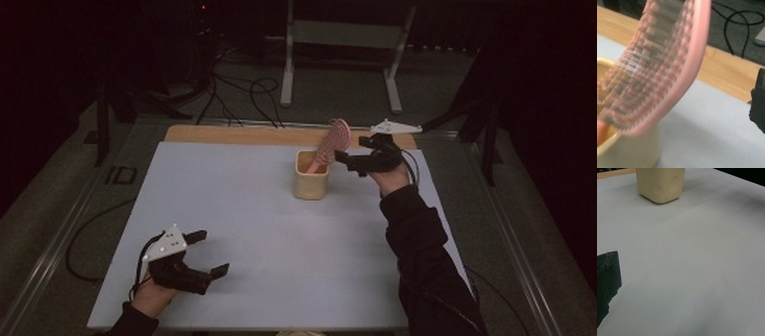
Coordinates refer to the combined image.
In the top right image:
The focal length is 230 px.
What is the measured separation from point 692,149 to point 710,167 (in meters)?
0.026

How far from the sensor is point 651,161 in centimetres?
23.3

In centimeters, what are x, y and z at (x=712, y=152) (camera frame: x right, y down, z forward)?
(3.2, 7.3, 27.1)

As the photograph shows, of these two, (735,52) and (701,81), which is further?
(735,52)

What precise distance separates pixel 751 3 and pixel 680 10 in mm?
1687

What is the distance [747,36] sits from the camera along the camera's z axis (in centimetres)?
142.2

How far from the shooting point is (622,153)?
0.170m

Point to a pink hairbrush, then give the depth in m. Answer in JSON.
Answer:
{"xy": [673, 46], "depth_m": 0.111}

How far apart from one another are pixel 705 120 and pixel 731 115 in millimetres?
32

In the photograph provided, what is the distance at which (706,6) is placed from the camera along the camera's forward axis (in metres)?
0.096

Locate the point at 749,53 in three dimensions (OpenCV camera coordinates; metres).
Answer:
(0.351, -0.166, 1.334)

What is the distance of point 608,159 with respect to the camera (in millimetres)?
158

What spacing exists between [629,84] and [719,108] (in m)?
0.192

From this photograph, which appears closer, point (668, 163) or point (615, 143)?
point (615, 143)

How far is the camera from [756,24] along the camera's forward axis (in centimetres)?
150.2

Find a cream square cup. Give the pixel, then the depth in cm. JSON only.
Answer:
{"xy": [608, 165], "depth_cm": 16.2}

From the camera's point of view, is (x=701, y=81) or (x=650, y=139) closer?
(x=650, y=139)

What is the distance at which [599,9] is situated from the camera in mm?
504

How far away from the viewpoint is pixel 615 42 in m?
0.393
